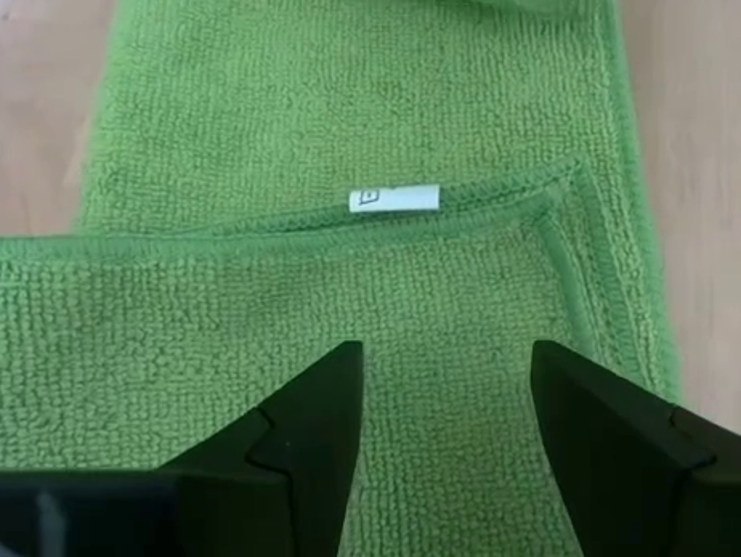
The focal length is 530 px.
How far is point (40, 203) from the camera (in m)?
0.143
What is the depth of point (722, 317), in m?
0.127
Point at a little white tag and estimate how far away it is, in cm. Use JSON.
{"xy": [392, 199], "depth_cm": 12.8}
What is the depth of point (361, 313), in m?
0.123
